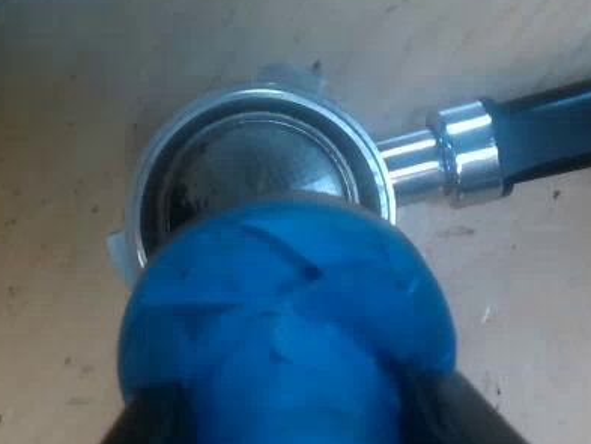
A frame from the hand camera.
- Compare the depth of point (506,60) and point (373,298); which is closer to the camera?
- It looks like point (373,298) is nearer.
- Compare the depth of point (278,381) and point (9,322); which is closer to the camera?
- It looks like point (278,381) is nearer.
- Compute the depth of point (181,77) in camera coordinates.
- 9.2 inches.
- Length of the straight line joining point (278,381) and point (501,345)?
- Straight line: 6.2 inches.
